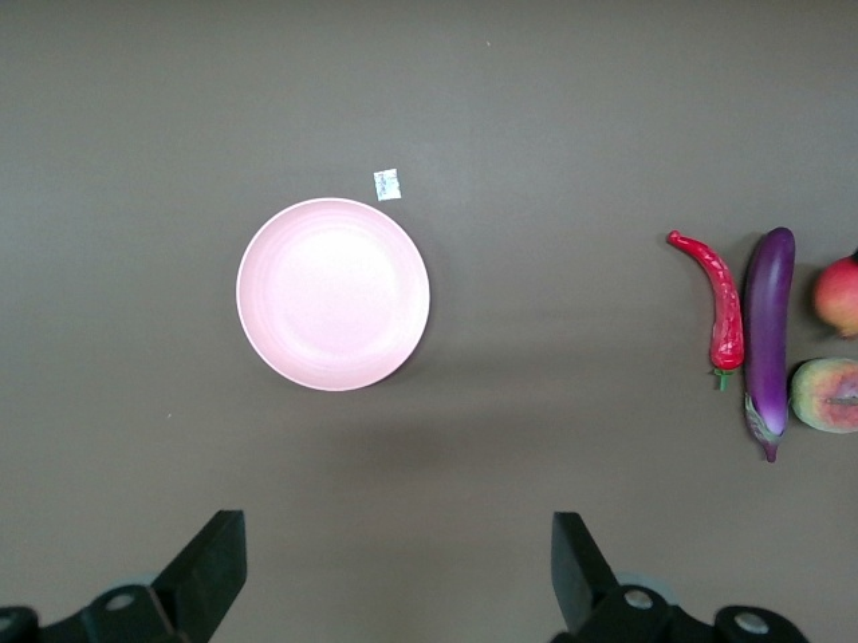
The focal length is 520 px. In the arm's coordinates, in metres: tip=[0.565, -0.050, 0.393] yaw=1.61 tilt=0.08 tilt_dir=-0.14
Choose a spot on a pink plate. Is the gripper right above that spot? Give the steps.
Pink plate: at (331, 291)
Where the gripper would land: (428, 325)
Offset right in the image ≈ -0.101 m
Offset up in the image ≈ 0.039 m
Image right, in the arm's axes = (cos(yaw), sin(yaw)) = (cos(1.61), sin(1.61)) = (-0.039, 0.999)
Image up, in the arm's axes = (-sin(yaw), cos(yaw)) = (-0.999, -0.039)
Move = offset right × image right + offset up × image up = -0.101 × (-0.039, 0.999) + 0.039 × (-0.999, -0.039) = (-0.035, -0.102) m
Goal = tip + move = (0.565, -0.050) + (-0.035, -0.102) = (0.530, -0.152) m
Length of the move = √((-0.035)² + (-0.102)²) = 0.108 m
Lined up (within 0.02 m)? 0.108 ≥ 0.02, so no
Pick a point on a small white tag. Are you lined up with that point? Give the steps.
Small white tag: at (385, 180)
Where the gripper would land: (428, 325)
Offset right in the image ≈ -0.042 m
Offset up in the image ≈ 0.153 m
Image right, in the arm's axes = (cos(yaw), sin(yaw)) = (cos(1.61), sin(1.61)) = (-0.039, 0.999)
Image up, in the arm's axes = (-sin(yaw), cos(yaw)) = (-0.999, -0.039)
Move = offset right × image right + offset up × image up = -0.042 × (-0.039, 0.999) + 0.153 × (-0.999, -0.039) = (-0.151, -0.048) m
Goal = tip + move = (0.565, -0.050) + (-0.151, -0.048) = (0.414, -0.098) m
Length of the move = √((-0.151)² + (-0.048)²) = 0.158 m
Lined up (within 0.02 m)? 0.158 ≥ 0.02, so no
